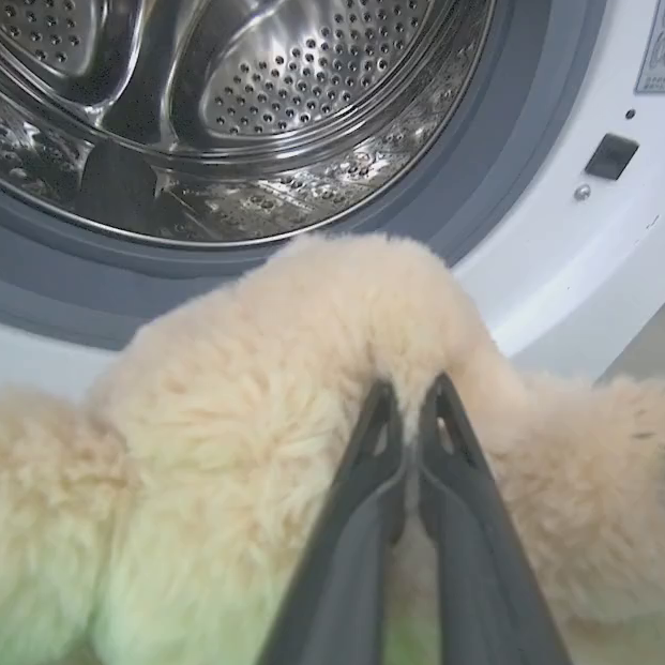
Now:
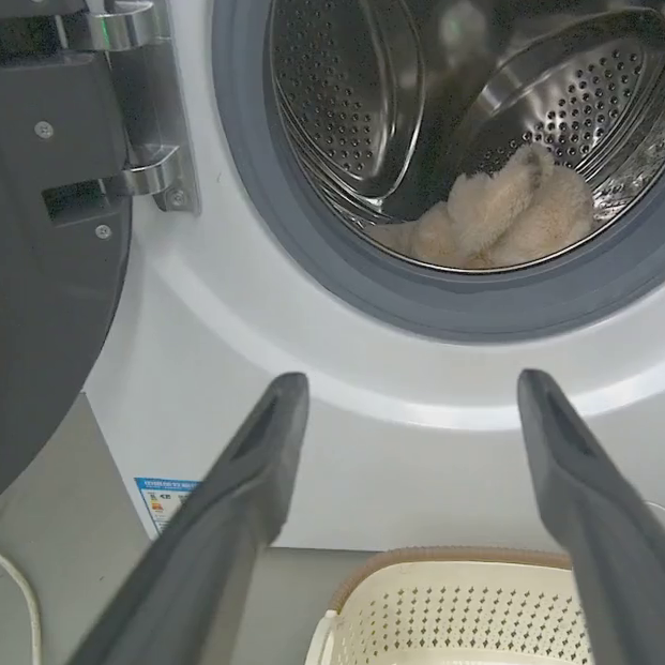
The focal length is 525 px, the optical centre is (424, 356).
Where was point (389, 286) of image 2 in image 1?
[29, 273]
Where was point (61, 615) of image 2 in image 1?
out of view
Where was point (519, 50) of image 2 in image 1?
out of view
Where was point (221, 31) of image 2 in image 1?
out of view
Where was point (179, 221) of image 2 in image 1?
out of view
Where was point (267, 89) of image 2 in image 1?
out of view
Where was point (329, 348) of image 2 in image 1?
out of view
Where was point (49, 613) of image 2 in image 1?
out of view
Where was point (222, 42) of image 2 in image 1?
out of view
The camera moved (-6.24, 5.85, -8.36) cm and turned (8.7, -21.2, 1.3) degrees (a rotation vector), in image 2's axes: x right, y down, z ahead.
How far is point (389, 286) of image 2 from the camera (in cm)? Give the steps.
In image 1: (29, 273)
Lens distortion: small
With the camera's turn undone = (29, 273) rotated by (-8.7, 21.2, -1.3) degrees = (278, 367)
Disparity in x = 278 - 389 = -111 px
Pixels from centre = 278 - 424 = -146 px
Depth = (focal length * move right - pixels from centre * move ahead) / disparity = (525 * (-6.24) - (-146) * (-8.36)) / (-111) = (-3276 - 1220.56) / (-111) = -4496.56 / (-111) = 40.5 cm
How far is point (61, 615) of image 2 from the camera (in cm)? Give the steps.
In image 1: out of view, so can't triangulate
Estimated depth ≈ 51.9 cm
